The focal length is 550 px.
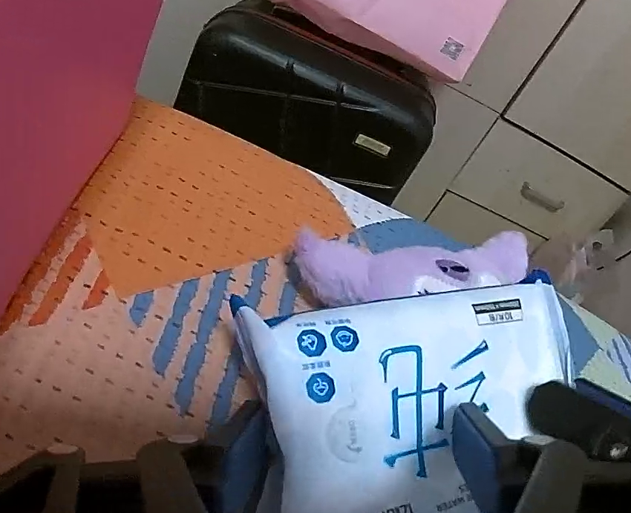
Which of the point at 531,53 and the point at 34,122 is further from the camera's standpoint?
the point at 531,53

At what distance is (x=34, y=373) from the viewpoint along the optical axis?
0.148 m

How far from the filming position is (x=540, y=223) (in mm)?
1078

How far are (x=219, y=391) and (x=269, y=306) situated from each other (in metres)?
0.044

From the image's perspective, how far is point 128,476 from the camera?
8.7 cm

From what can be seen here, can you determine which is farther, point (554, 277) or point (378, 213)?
point (554, 277)

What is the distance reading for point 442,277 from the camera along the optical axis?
0.197 metres

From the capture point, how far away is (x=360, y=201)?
0.275 metres

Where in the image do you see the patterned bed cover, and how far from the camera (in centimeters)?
[172, 199], 22.1 centimeters

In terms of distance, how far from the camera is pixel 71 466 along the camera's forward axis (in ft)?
0.281

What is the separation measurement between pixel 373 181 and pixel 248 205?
553mm

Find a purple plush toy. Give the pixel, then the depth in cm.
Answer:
(410,270), 19.6 cm

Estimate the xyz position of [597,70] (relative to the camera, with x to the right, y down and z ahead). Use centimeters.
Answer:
(48.7, -33.3, 84.3)

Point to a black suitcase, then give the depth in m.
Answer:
[306, 102], 0.712 m

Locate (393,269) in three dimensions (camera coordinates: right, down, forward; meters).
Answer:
(0.028, 0.005, 0.196)

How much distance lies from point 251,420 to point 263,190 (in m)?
0.139

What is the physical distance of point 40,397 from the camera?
14.4 centimetres

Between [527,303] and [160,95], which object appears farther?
[160,95]

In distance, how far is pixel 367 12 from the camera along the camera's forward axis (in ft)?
2.270

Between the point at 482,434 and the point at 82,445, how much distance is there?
0.107 m
